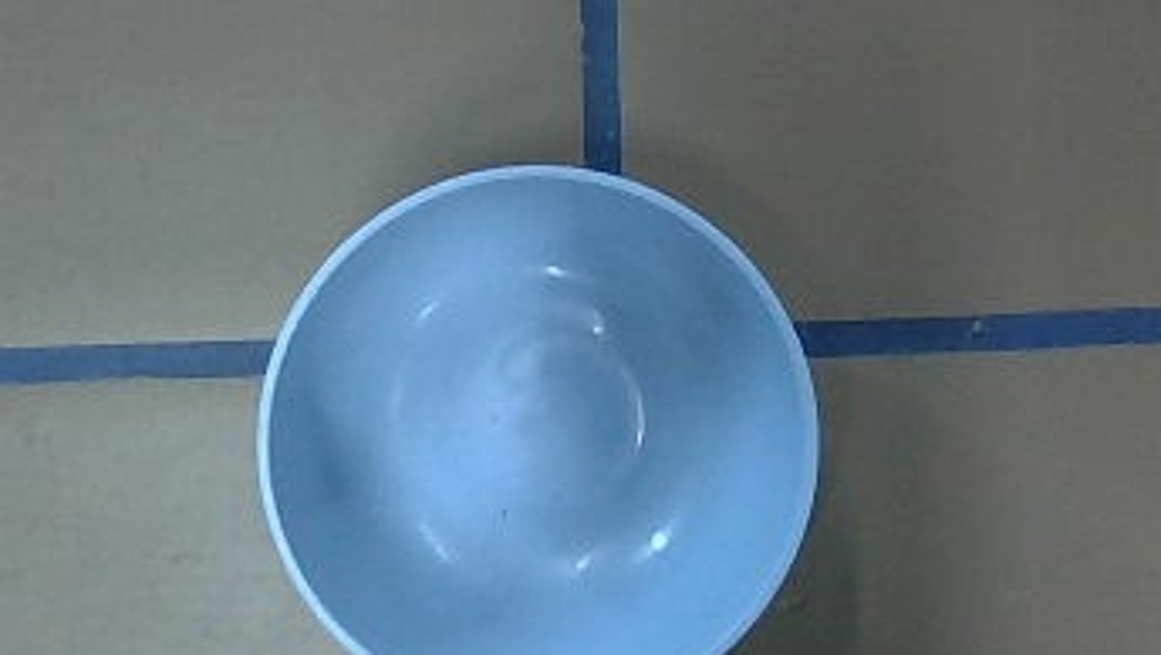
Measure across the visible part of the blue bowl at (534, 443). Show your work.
Physical size ≈ 13.6 cm
Edges: (261, 442), (815, 442)
Size in pixels = 815 - 261 = 554 px
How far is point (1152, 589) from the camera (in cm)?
43.5
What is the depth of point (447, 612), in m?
0.414
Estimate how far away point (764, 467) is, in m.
0.399
